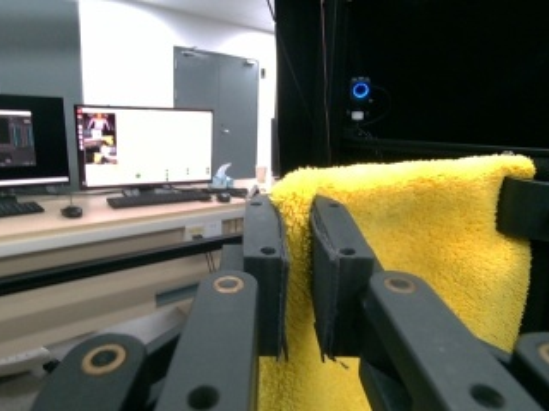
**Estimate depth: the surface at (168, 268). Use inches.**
58.1 in

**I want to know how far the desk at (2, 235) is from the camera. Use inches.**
42.4 in

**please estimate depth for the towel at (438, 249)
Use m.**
0.159 m

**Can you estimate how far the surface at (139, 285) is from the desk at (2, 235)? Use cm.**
50.0 cm

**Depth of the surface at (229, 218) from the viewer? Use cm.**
157.0 cm

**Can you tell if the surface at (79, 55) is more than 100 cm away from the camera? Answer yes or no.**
Yes

